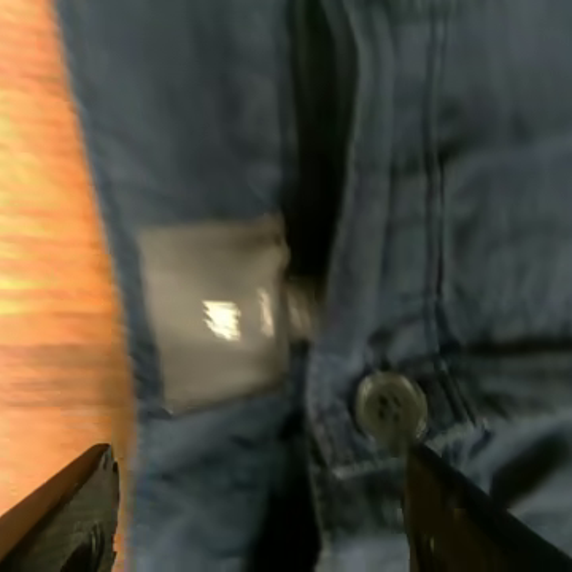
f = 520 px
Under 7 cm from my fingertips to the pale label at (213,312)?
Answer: yes
